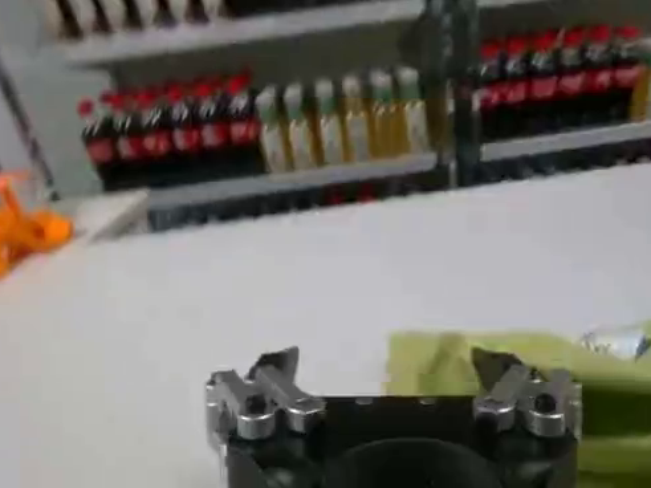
Input: What is the distance between the spot at (226, 150) and the spot at (135, 134), measured point to point?
A: 17.6 inches
B: 8.5 inches
Output: B
Input: The spot at (180, 361) is how far from the camera?
A: 2.3 inches
B: 13.8 inches
C: 7.6 inches
D: 4.2 inches
Output: B
Input: Check which of the spot at (324, 35) and the spot at (110, 234) is farther from the camera.
A: the spot at (110, 234)
B: the spot at (324, 35)
Output: B
Input: Give me the range from the camera to the spot at (328, 43).
A: 97.7 inches
B: 14.5 inches
C: 51.8 inches
D: 27.4 inches
Output: C
Input: Would you say the spot at (226, 150) sits under 30 inches away from the camera?
A: Yes
B: No
Output: B
